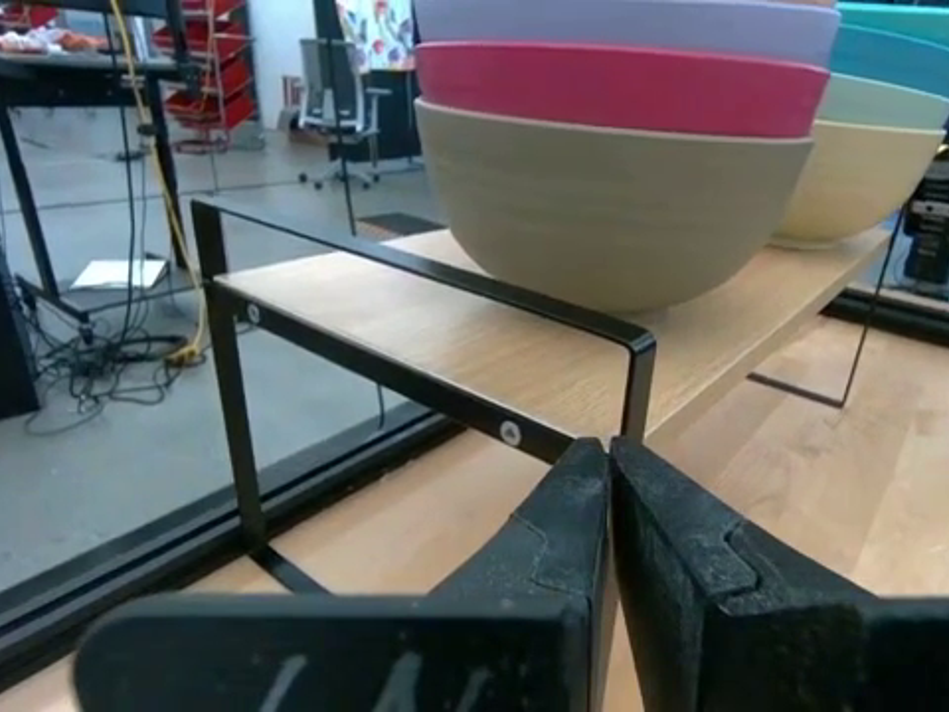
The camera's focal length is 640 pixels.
> How far laterally do the gripper fingers have to travel to be aligned with the cyan-blue bowl at x=876, y=56?
Right 15.6 centimetres
> In a straight line, how far is the cream bowl at x=609, y=216 from the fingertips?
11.1 centimetres
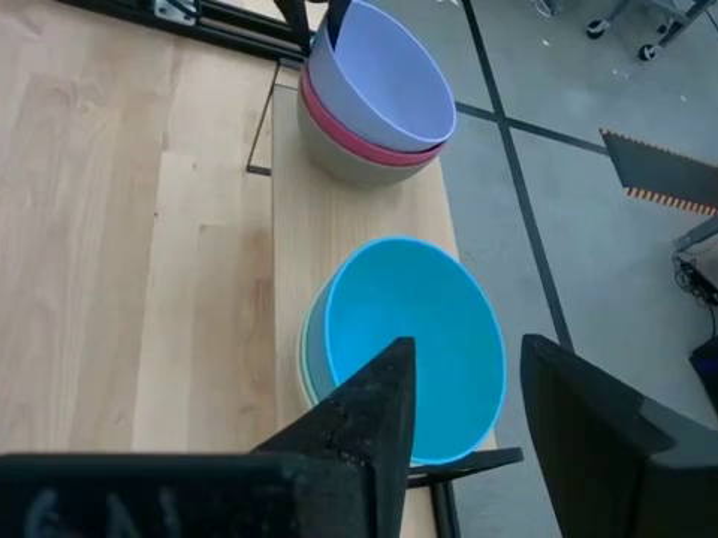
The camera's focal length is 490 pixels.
> How far laterally do the gripper fingers have to travel to be aligned with the blue bowl at x=403, y=292?
Left 2.2 centimetres
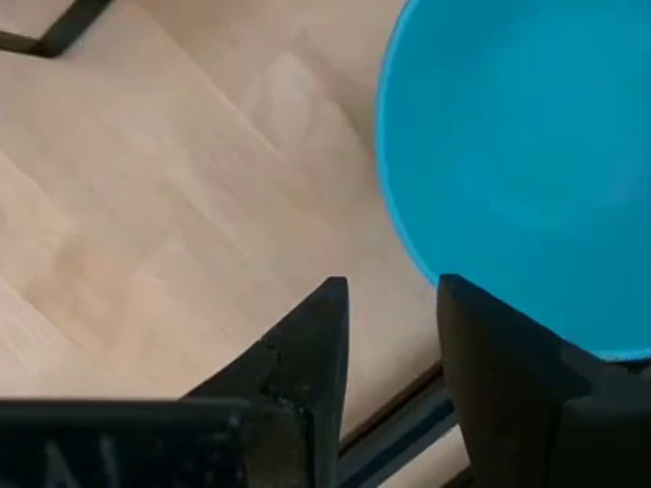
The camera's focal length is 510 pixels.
> How far laterally do the gripper fingers have to travel to be aligned with the blue bowl at x=609, y=101?
Right 9.4 centimetres
